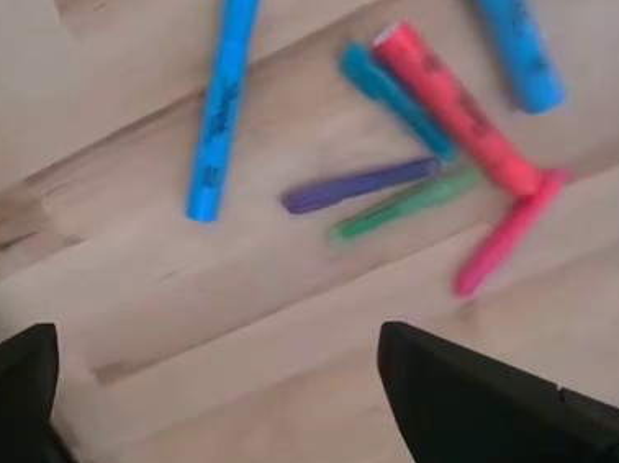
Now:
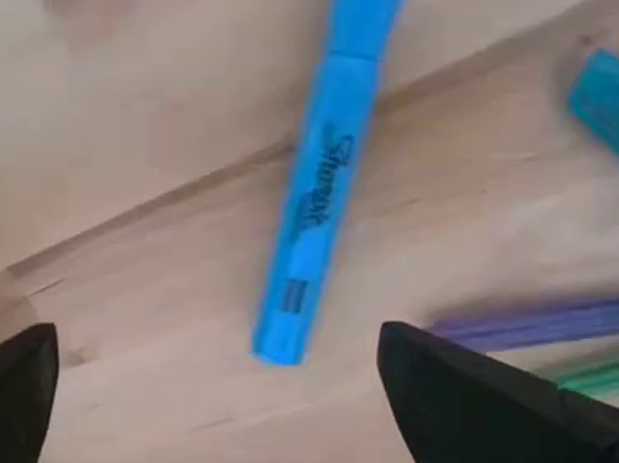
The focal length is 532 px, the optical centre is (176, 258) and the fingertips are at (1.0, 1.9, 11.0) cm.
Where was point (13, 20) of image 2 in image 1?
[35, 17]
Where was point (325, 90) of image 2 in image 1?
[222, 59]
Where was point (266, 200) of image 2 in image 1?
[189, 125]
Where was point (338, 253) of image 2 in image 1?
[232, 153]
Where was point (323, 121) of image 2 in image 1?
[221, 76]
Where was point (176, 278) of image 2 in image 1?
[137, 177]
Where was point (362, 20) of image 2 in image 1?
[240, 21]
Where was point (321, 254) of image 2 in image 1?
[224, 151]
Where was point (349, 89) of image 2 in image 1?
[234, 59]
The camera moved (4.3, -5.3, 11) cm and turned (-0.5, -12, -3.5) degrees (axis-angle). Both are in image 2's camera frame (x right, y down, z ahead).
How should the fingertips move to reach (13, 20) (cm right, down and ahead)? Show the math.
In image 1: (35, 17)
Lens distortion: small
Corrected for the turn = (35, 17) rotated by (0.5, 12, 3.5) degrees = (164, 14)
Parallax in x = 164 - 13 = 151 px
Pixels from centre = 164 - 176 = -12 px
Depth = (focal length * move right - pixels from centre * move ahead) / parallax = (532 * 4.3 - (-12) * 11) / 151 = (2287.6 - (-132)) / 151 = 2419.6 / 151 = 16.0 cm
Right of the camera = (x - centre x) * depth / focal length = (13 - 176) * 16.0 / 532 = -4.9 cm
Down from the camera = (y - centre y) * depth / focal length = (20 - 258) * 16.0 / 532 = -7.2 cm
Offset = (right, down, depth) - fingertips = (-4.9, -7.2, 16.0) - (1.0, 1.9, 11.0) = (-5.9, -9.1, 5.0) cm
Between the fingers? no
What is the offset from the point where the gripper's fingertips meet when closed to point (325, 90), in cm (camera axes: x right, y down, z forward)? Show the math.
In image 1: (222, 59)
Lens distortion: small
Corrected for the turn = (222, 59) rotated by (0.5, 12, 3.5) degrees = (351, 52)
Parallax in y = 52 - 90 = -38 px
Pixels from centre = 52 - 258 = -206 px
Depth = (focal length * move down - pixels from centre * move ahead) / parallax = (532 * (-5.3) - (-206) * 11) / (-38) = (-2819.6 - (-2266)) / (-38) = -553.6 / (-38) = 14.6 cm
Right of the camera = (x - centre x) * depth / focal length = (325 - 176) * 14.6 / 532 = 4.1 cm
Down from the camera = (y - centre y) * depth / focal length = (90 - 258) * 14.6 / 532 = -4.6 cm
Offset = (right, down, depth) - fingertips = (4.1, -4.6, 14.6) - (1.0, 1.9, 11.0) = (3.1, -6.5, 3.6) cm
Between the fingers? no
